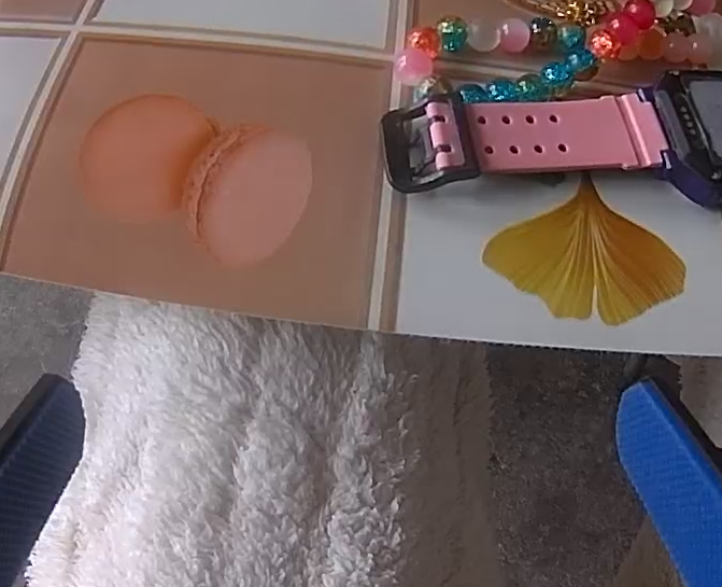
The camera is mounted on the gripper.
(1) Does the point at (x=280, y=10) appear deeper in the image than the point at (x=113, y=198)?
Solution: Yes.
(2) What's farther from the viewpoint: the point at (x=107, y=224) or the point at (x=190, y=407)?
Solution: The point at (x=190, y=407).
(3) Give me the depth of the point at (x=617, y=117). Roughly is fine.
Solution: 16 centimeters.
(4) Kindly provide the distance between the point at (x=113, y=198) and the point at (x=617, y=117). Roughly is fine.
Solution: 13 centimeters.
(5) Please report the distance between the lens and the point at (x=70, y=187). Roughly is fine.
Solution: 16 centimeters.
